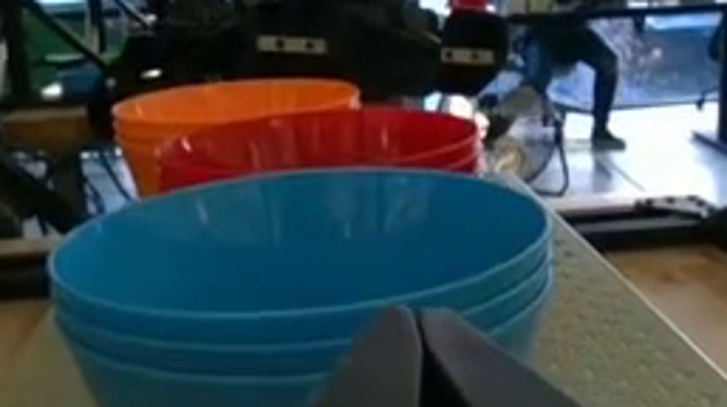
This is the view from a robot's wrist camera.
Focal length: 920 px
**How far off is the spot at <340, 385> from the spot at <476, 377>? Measure in cm. Digits only.**
1.3

**What distance separates the spot at <536, 346> from the spot at <377, 247>? Measure in cm. Digits only.**
6.1

**Less than 10 cm between the lens and the spot at <456, 301>? Answer yes or no.**
no

**The spot at <666, 238> and the spot at <536, 346>: which of them is farther from the lens?**
spot at <666, 238>

**Camera distance of the spot at <377, 247>? Measure in cm. Digits only.**
27.1

**For the spot at <86, 122> and the spot at <340, 385>, which is farther from the camera?**
spot at <86, 122>

**how far away is the spot at <456, 301> from the spot at <666, 238>
Measure in cm. Digits only.**
66.4

